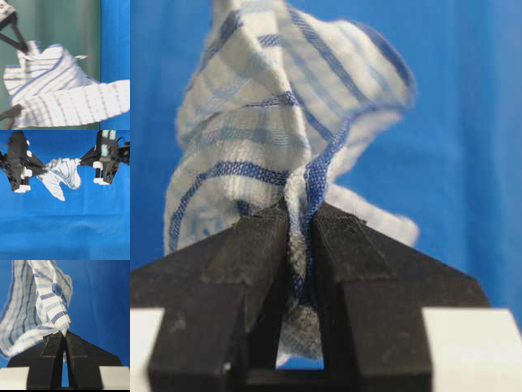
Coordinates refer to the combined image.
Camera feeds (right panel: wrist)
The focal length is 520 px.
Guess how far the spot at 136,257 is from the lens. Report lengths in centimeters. about 10.5 centimeters
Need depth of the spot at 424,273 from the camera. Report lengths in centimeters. about 10.1 centimeters
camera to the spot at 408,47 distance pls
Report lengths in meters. about 0.467 meters
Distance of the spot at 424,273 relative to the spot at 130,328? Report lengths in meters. about 0.054 meters
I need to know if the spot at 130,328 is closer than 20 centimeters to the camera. yes
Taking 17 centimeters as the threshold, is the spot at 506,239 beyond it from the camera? yes
